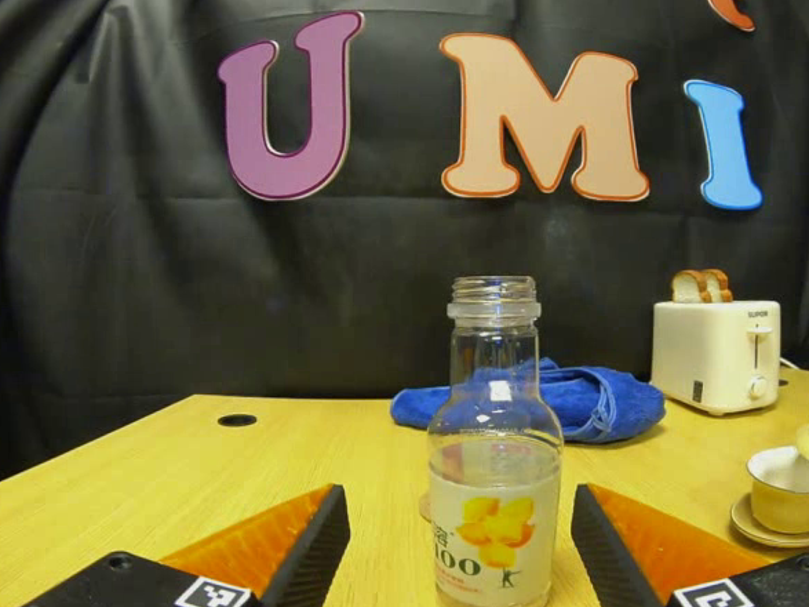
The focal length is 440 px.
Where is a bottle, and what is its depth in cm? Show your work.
Pixel: (492, 429)
Edges: (429, 451), (560, 451)
Apparent span = 560 − 429 = 131 px
Physical span ≈ 5.2 cm
Distance = focal length × physical span / apparent span = 440 × 5.2 / 131 = 17.5 cm
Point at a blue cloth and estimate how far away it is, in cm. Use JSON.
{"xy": [608, 406], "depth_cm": 41.7}
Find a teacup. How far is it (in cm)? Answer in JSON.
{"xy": [804, 491], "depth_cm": 17.8}
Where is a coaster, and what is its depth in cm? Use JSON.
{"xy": [779, 540], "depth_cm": 17.4}
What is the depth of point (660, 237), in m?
0.663
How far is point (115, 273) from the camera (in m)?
0.529
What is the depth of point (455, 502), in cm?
16.0
